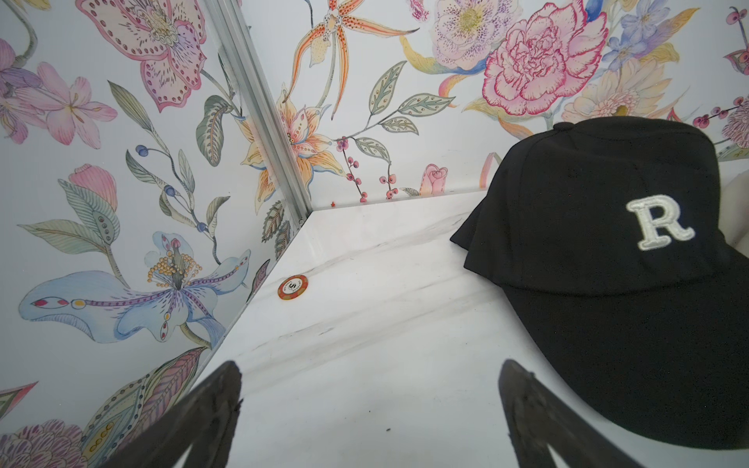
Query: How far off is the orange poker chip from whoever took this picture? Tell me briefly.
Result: 336 millimetres, roughly.
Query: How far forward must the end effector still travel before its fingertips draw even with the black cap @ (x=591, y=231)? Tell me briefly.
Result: About 109 millimetres.
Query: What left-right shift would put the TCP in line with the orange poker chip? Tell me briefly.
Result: Looks like 100 millimetres left.
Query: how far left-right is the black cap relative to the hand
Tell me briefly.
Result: Something like 162 millimetres right.
